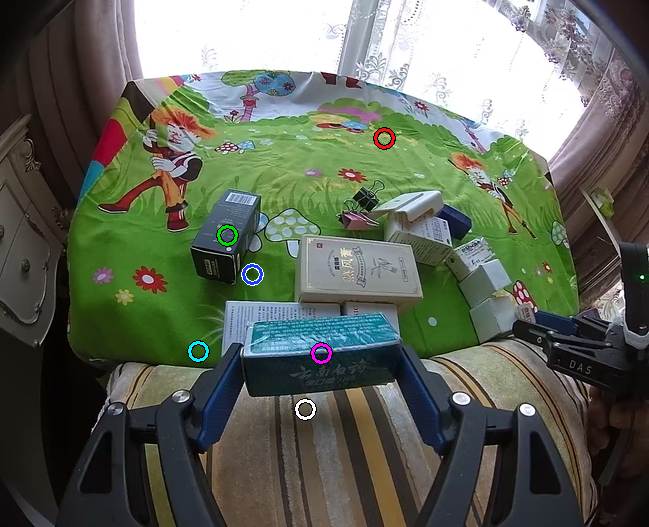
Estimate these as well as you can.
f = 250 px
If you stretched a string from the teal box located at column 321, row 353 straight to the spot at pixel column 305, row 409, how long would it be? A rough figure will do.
That's roughly 0.06 meters.
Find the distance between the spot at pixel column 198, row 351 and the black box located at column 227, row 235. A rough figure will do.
0.10 meters
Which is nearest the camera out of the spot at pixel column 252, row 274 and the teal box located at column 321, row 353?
The teal box located at column 321, row 353 is closer.
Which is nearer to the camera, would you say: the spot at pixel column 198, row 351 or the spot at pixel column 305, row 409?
The spot at pixel column 305, row 409.
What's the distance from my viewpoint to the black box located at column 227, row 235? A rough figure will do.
The depth is 0.19 meters.
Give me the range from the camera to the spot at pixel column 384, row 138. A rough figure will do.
That's 0.43 meters.
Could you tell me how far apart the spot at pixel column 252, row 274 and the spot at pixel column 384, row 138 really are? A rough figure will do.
approx 0.40 meters
